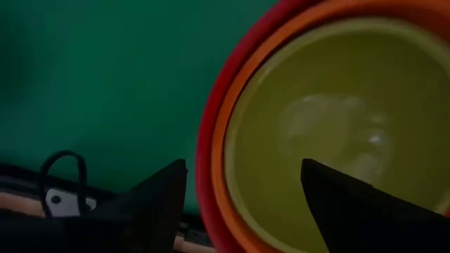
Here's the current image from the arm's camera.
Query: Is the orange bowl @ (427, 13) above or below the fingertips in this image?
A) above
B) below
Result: A) above
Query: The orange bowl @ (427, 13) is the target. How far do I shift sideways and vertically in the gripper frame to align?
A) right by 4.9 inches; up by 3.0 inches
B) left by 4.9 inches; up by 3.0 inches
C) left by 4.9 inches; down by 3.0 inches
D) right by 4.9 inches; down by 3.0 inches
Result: A) right by 4.9 inches; up by 3.0 inches
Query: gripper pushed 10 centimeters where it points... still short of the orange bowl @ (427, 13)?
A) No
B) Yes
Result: A) No
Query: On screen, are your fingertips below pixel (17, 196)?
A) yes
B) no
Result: B) no
